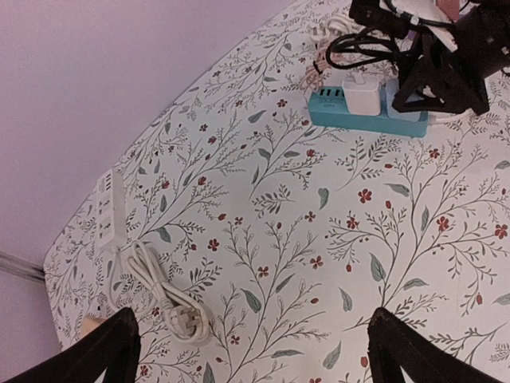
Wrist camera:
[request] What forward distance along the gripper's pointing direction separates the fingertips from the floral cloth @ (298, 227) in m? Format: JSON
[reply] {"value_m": 0.201}
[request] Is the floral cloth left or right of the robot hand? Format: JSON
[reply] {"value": "right"}
